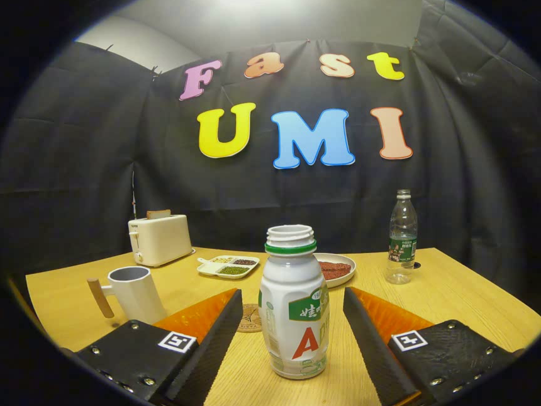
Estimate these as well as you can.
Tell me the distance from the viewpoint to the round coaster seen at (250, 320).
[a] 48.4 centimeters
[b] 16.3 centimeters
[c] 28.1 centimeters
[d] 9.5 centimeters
c
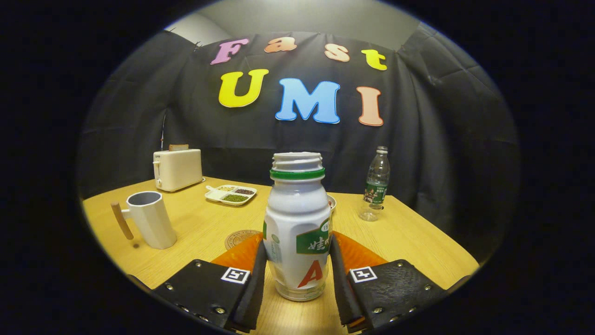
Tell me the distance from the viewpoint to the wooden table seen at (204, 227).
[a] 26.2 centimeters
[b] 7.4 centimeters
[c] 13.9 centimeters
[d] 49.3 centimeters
a
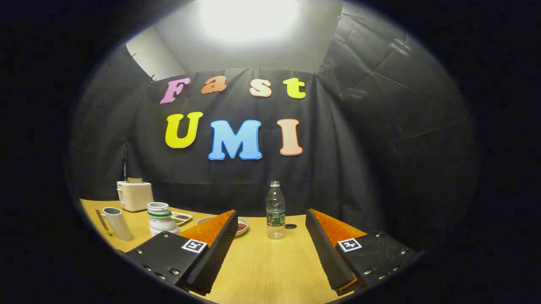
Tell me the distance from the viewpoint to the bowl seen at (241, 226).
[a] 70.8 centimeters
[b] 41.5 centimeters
b
